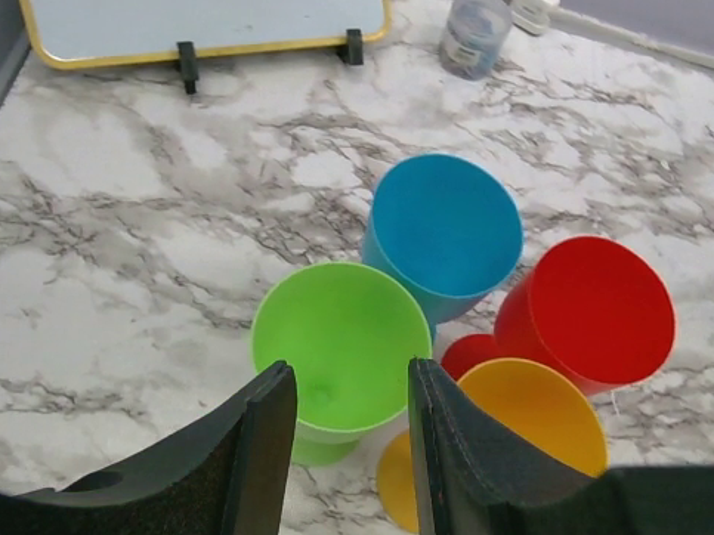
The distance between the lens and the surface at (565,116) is 575mm.
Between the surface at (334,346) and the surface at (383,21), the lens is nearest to the surface at (334,346).
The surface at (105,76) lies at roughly 510mm from the camera.
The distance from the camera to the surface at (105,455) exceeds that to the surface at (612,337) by 53mm.
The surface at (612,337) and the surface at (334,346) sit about 161mm from each other.
